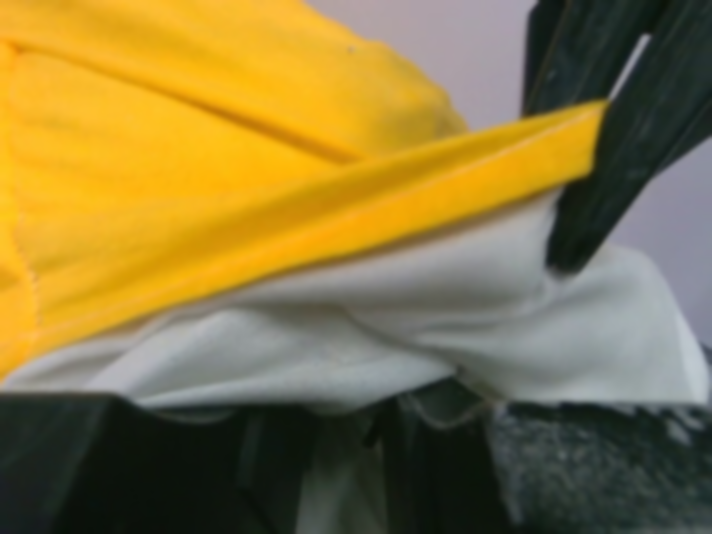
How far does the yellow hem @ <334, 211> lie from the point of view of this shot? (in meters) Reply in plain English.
I'd say 0.069 m.
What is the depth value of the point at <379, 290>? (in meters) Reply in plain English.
Close to 0.069 m.
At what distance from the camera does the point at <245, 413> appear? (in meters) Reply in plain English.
0.067 m, roughly.
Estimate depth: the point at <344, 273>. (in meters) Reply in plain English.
Its depth is about 0.069 m.
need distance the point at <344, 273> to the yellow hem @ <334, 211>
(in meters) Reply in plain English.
About 0.010 m apart.
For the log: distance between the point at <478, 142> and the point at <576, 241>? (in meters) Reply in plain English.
The distance is about 0.023 m.
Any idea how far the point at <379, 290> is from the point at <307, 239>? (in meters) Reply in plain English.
Just about 0.014 m.
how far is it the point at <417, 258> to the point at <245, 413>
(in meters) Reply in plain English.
It's about 0.036 m.
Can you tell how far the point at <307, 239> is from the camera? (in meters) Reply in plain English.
The camera is 0.068 m from the point at <307, 239>.
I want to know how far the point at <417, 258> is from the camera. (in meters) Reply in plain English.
Maybe 0.067 m.
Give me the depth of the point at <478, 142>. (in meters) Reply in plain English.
Somewhere near 0.063 m.
